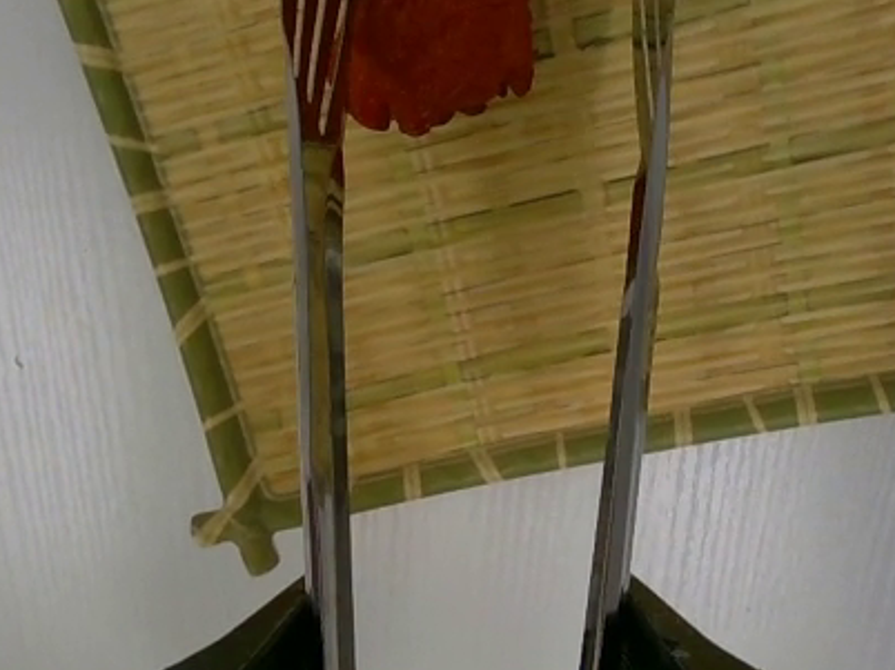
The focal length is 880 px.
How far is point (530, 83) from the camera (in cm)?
19.4
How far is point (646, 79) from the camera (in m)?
0.19
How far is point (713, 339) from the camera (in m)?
0.21
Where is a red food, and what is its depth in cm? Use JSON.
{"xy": [439, 41], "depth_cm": 16.9}
